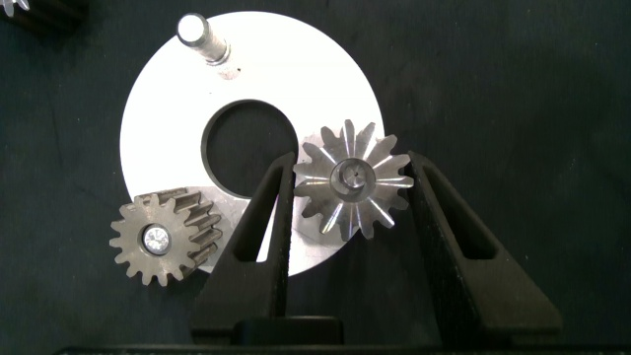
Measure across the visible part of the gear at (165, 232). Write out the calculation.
True size ≈ 3.9 cm
Opposite edges: (157, 192), (174, 277)
Size in pixels = √((174 − 157)² + (277 − 192)²) = 87 px
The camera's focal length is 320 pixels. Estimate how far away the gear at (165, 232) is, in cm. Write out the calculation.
Distance from the camera = focal length × true size / size in pixels = 320 × 3.9 / 87 = 14.3 cm
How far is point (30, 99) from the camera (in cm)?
17.5
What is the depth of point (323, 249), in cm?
16.7
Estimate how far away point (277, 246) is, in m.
0.080
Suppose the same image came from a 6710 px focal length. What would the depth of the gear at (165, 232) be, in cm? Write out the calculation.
Distance from the camera = focal length × true size / size in pixels = 6710 × 3.9 / 87 = 300.8 cm
